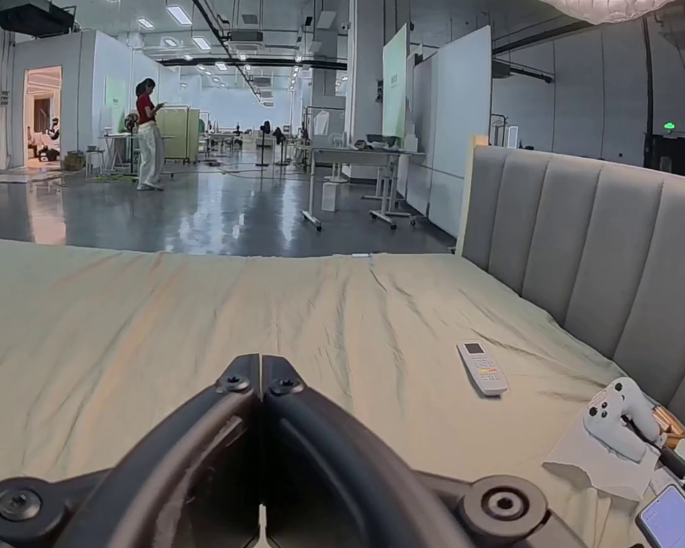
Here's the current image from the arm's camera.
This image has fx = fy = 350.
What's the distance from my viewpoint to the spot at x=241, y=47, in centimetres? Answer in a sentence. The distance from the camera to the spot at x=241, y=47 is 607.2 cm.
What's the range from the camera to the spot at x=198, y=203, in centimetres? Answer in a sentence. The estimated depth of the spot at x=198, y=203 from the camera is 377.2 cm.
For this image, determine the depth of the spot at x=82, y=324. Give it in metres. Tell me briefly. The depth of the spot at x=82, y=324 is 0.526 m.
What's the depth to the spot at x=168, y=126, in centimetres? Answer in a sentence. The spot at x=168, y=126 has a depth from the camera of 570.7 cm.
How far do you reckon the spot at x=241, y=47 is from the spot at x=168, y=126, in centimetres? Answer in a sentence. In the real scene, the spot at x=241, y=47 and the spot at x=168, y=126 are separated by 235.5 cm, point to point.
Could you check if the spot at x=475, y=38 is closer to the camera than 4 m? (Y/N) Y
